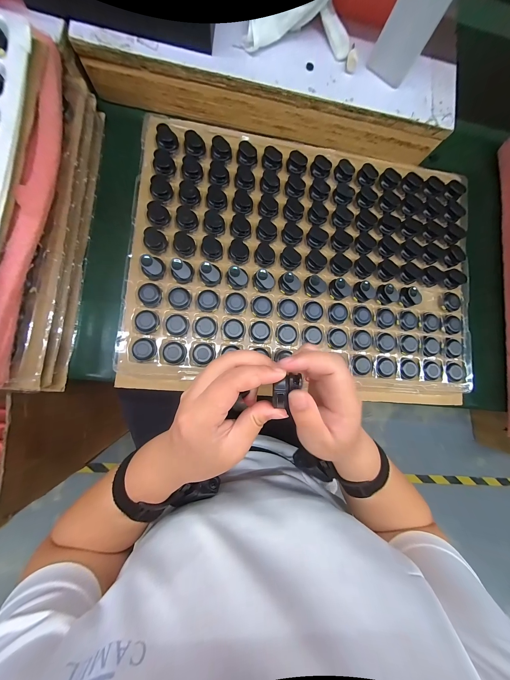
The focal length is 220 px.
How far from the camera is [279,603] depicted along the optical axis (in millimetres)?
161

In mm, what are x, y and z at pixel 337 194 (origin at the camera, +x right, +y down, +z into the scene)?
(124, -220, 326)

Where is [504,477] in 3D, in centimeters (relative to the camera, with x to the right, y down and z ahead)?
(131.3, 72.6, 114.1)

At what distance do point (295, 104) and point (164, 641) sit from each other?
54.6 cm

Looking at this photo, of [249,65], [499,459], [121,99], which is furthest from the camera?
[499,459]

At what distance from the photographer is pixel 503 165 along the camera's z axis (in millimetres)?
377

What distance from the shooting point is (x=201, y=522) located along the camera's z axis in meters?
0.217

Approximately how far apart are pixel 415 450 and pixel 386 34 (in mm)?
1427

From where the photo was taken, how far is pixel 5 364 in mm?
215

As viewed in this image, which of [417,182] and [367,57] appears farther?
[417,182]

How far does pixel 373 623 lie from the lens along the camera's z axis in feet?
0.502

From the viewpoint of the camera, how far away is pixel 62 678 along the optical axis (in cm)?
13.3

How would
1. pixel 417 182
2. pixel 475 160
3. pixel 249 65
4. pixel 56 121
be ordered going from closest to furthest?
pixel 56 121 → pixel 249 65 → pixel 417 182 → pixel 475 160

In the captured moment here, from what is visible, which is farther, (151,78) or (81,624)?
(151,78)

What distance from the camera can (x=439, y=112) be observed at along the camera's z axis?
30.0 cm

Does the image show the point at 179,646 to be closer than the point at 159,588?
Yes

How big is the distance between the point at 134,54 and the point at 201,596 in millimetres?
545

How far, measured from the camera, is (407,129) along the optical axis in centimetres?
30.3

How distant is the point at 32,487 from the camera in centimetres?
42.0

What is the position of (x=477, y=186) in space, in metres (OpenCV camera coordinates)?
(0.426, -0.293, 0.414)

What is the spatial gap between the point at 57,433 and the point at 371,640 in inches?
24.27

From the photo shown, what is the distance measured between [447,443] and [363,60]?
4.963ft

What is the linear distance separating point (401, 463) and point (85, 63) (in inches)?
61.89
